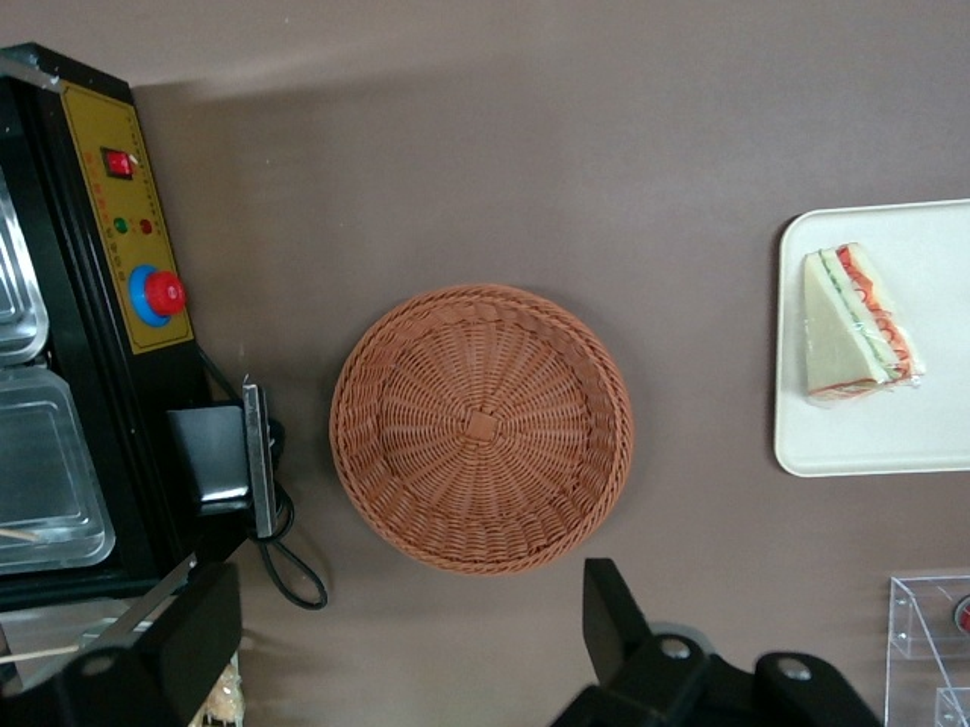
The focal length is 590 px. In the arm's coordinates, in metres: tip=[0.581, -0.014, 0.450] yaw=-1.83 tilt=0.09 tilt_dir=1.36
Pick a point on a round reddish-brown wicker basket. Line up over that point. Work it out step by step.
Round reddish-brown wicker basket: at (482, 420)
Spot straight below the gripper: (512, 350)
Offset right in the image ≈ -0.031 m
Offset up in the image ≈ -0.072 m
Image right, in the arm's axes = (cos(yaw), sin(yaw)) = (cos(-1.83), sin(-1.83)) = (-0.256, -0.967)
Image up, in the arm's axes = (-sin(yaw), cos(yaw)) = (0.967, -0.256)
Move = offset right · image right + offset up · image up = -0.031 · (-0.256, -0.967) + (-0.072) · (0.967, -0.256) = (-0.062, 0.048) m
New position = tip + move = (0.581, -0.014) + (-0.062, 0.048) = (0.519, 0.034) m
Distance to move = √((-0.062)² + 0.048²) = 0.078 m
Already lined up (within 0.02 m)? 0.078 ≥ 0.02, so no
